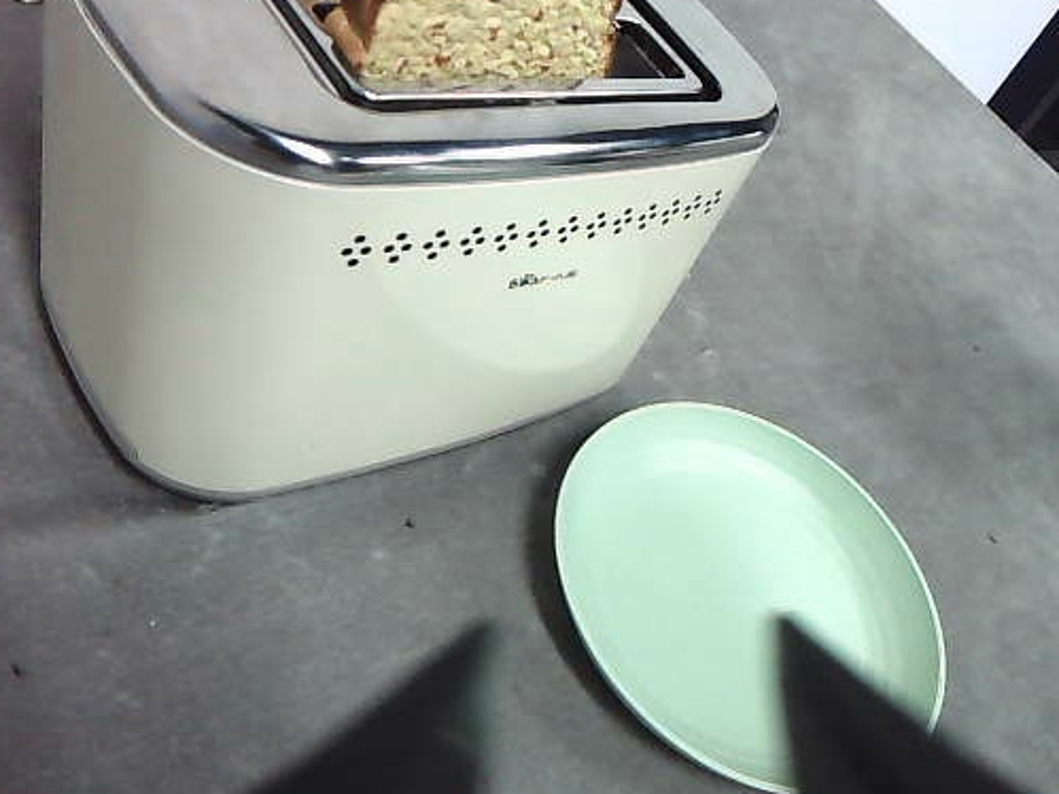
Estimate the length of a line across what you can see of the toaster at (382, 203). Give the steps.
Physical span ≈ 25.5 cm
Endpoints: (43, 197), (725, 210)
Span in pixels = √((725 − 43)² + (210 − 197)²) = 682 px
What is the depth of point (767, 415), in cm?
56.7
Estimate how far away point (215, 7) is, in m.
0.274
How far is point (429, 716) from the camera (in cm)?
9.4
